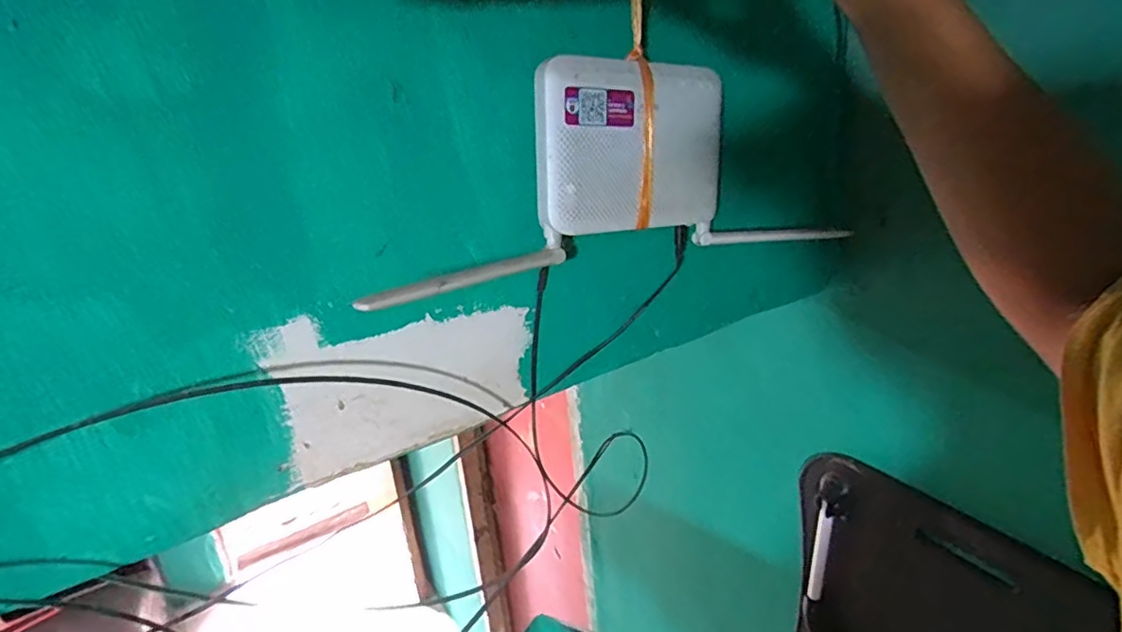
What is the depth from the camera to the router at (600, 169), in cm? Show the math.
Opposite edges: (356, 309), (851, 234)
Physical size across the line of sight ≈ 37.7 cm
Size in the image = sqrt((851 - 356)^2 + (309 - 234)^2) = 501 px
Focal length ≈ 580 px
Depth = focal length * physical size / size in the image = 580 * 37.7 / 501 = 43.6 cm
